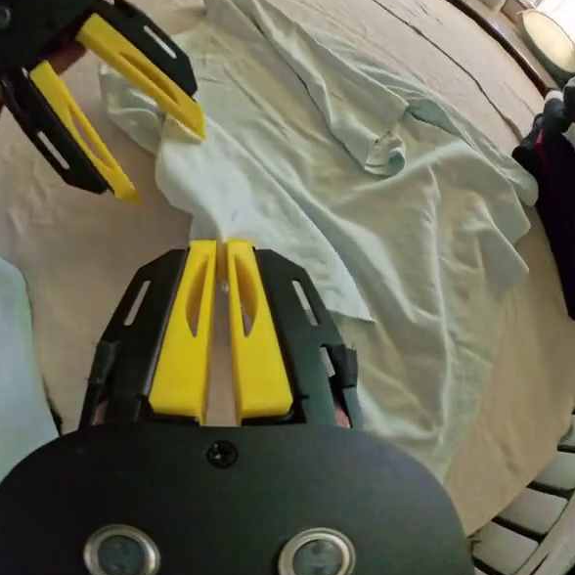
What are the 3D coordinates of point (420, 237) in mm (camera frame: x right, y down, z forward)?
(134, -44, 260)

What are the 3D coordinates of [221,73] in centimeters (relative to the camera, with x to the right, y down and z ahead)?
(-5.8, -22.6, 23.0)

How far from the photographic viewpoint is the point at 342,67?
27.6 cm

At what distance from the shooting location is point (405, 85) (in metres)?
0.305

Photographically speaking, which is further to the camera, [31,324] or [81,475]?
[31,324]

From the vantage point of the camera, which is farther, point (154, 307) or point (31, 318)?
point (31, 318)

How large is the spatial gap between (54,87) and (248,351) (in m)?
0.146

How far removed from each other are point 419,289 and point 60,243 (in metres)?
0.327

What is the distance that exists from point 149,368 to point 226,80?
11.40 inches

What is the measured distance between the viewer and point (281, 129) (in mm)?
237

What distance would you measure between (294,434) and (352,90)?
0.347m

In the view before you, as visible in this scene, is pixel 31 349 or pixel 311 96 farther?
pixel 311 96

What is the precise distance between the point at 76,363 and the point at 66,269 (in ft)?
0.264

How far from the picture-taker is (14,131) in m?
0.167

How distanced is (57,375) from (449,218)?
15.99 inches

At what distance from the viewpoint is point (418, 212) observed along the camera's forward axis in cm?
26.3

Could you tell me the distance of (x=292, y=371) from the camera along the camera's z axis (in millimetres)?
73

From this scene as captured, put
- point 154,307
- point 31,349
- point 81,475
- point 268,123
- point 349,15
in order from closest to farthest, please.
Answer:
1. point 81,475
2. point 154,307
3. point 31,349
4. point 268,123
5. point 349,15

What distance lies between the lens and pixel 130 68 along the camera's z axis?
97 mm

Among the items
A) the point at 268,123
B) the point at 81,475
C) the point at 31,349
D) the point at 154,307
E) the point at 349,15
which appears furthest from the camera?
the point at 349,15

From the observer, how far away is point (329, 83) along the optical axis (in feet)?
0.872

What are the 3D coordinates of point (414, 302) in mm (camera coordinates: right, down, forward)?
(118, 16, 250)

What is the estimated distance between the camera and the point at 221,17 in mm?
238
